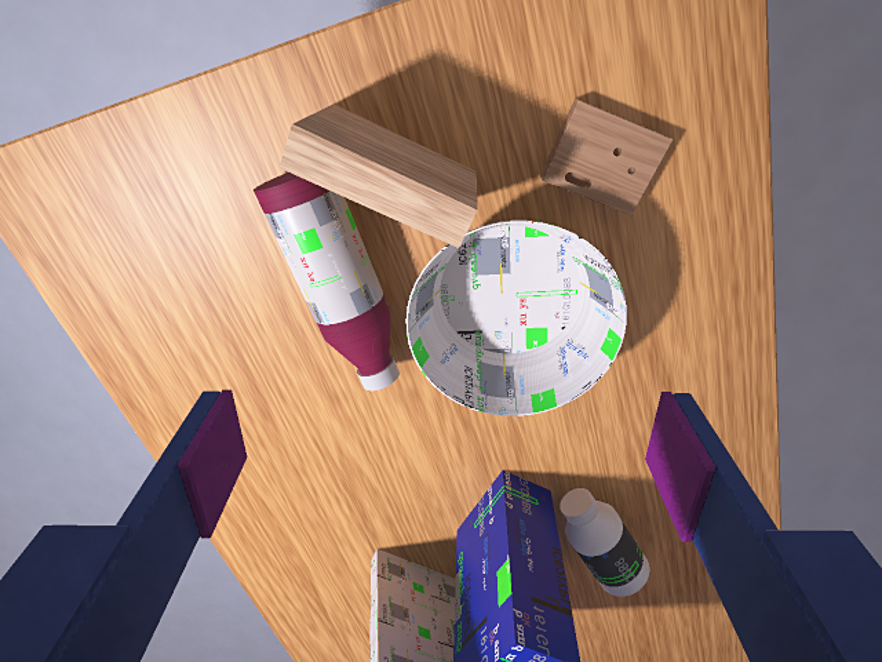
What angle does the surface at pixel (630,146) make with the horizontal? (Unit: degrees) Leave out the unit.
0

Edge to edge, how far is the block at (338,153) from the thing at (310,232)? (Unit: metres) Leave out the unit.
0.006

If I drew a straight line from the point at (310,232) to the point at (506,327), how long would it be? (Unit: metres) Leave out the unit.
0.164

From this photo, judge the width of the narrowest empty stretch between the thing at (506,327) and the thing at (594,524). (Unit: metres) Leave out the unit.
0.127

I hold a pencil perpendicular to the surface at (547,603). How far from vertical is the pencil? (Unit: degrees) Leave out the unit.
90

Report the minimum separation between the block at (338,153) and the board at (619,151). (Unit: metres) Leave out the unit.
0.043

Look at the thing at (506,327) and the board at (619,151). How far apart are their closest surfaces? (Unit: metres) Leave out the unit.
0.027

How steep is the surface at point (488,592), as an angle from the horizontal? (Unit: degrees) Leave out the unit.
90

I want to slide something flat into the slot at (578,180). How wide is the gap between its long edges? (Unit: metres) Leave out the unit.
0.006

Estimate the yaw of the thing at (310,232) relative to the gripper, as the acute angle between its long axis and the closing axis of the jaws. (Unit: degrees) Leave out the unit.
72

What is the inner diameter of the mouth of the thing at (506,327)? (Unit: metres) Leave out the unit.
0.141

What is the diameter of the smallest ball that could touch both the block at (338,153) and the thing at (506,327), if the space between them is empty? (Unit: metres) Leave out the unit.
0.005

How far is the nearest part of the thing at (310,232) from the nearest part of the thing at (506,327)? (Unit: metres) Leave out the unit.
0.023

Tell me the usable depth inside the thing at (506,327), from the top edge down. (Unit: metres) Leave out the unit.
0.055

